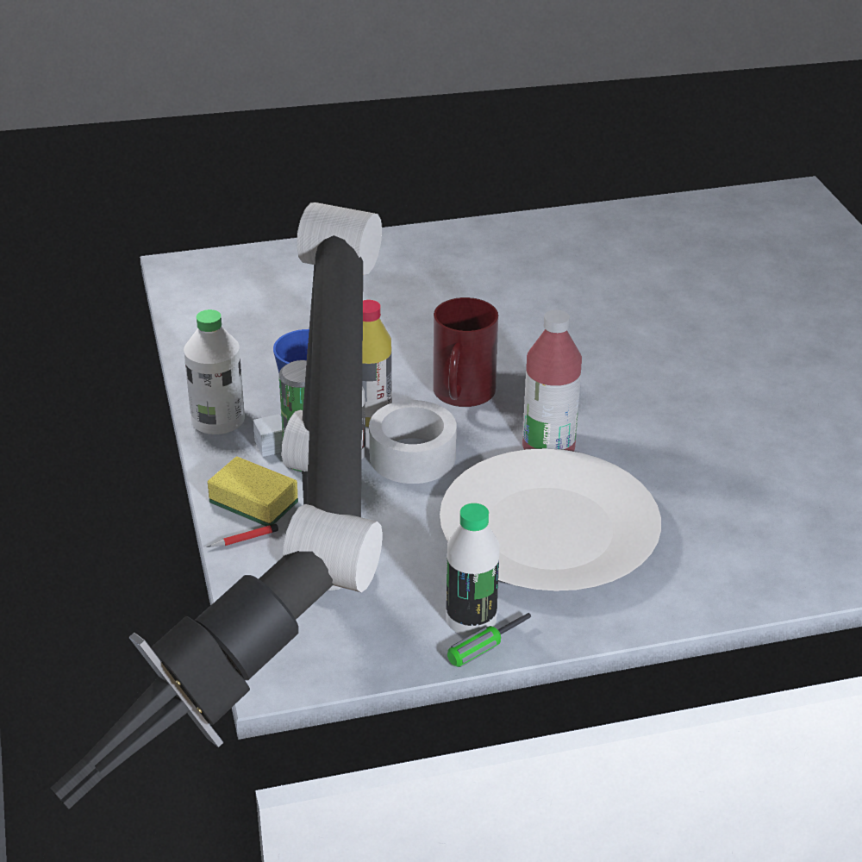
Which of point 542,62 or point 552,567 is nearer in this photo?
point 552,567

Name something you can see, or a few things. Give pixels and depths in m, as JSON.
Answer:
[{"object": "plate", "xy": [559, 517], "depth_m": 1.855}, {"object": "bottle", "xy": [214, 377], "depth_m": 1.936}]

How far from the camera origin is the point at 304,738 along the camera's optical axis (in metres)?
2.723

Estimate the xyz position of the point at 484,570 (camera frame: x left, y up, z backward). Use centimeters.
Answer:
(-5.5, -14.4, -164.8)

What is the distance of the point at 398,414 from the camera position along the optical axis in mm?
1956

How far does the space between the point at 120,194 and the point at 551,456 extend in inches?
103.69

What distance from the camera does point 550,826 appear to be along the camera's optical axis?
138.7cm

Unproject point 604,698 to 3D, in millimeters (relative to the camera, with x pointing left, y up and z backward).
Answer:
(-306, -472, -2802)

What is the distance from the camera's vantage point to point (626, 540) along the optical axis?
1.814 meters

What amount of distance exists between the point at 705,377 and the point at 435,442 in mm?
416

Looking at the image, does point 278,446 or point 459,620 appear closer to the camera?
point 459,620

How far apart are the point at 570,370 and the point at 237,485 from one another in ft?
1.355

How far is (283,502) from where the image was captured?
6.064 feet

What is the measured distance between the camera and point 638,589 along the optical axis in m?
1.763

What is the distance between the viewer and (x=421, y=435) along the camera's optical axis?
77.93 inches

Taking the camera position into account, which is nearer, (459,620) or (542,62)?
(459,620)

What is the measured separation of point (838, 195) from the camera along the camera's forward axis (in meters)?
4.298

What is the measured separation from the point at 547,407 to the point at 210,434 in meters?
0.425
